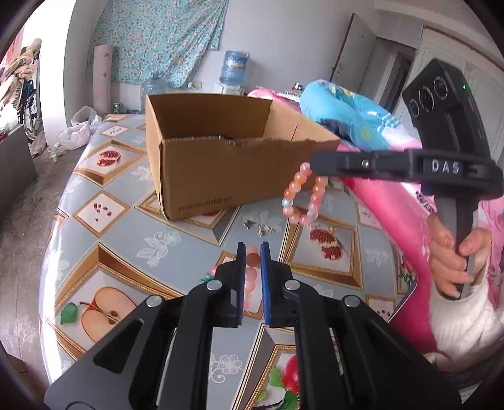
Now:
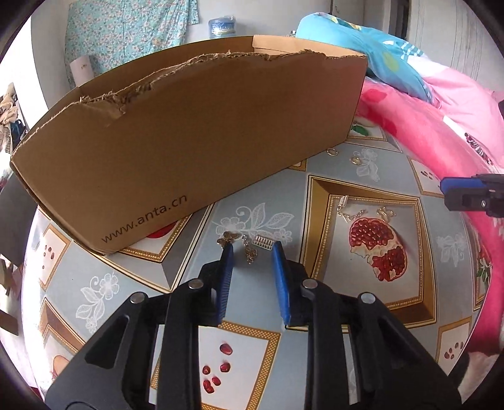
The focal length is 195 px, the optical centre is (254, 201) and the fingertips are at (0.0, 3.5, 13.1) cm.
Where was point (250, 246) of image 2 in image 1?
[261, 228]
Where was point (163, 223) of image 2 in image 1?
[211, 209]
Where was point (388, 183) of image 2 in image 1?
[338, 214]
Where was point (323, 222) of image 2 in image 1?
[296, 225]
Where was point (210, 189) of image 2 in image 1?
[243, 197]
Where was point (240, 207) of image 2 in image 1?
[255, 210]
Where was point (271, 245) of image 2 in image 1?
[271, 230]
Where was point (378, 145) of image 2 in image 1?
[336, 193]
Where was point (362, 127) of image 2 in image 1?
[329, 180]
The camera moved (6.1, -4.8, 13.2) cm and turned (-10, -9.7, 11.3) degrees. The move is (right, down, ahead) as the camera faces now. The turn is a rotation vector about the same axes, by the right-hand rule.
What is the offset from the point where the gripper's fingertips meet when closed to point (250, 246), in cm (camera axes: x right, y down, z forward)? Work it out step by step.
Same point in image 1: (261, 228)
Lens distortion: small
Corrected for the turn = (261, 228) rotated by (10, 9.7, -11.3) degrees = (296, 189)
Disparity in y = 189 − 246 = -57 px
Pixels from centre = 189 − 201 = -12 px
Depth = (focal length × move down − pixels from centre × move ahead) / disparity = (195 × (-4.8) − (-12) × 13.2) / (-57) = (-936 − (-158.4)) / (-57) = -777.6 / (-57) = 13.6 cm
Right of the camera = (x − centre x) × depth / focal length = (250 − 254) × 13.6 / 195 = -0.3 cm
Down from the camera = (y − centre y) × depth / focal length = (246 − 201) × 13.6 / 195 = 3.1 cm
From the fingertips = (right, down, depth) − fingertips = (-0.3, 3.1, 13.6) − (0.0, 3.5, 13.1) = (-0.3, -0.4, 0.5) cm
Between the fingers? maybe
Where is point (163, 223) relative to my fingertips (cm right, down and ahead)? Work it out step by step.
Same point in image 1: (211, 209)
Lens distortion: too large to triangulate
Depth ≈ 14.3 cm
Right of the camera ≈ -7.3 cm
Down from the camera ≈ 1.8 cm
From the fingertips = (right, down, depth) − fingertips = (-7.3, 1.8, 14.3) − (0.0, 3.5, 13.1) = (-7.3, -1.7, 1.2) cm
Between the fingers? no
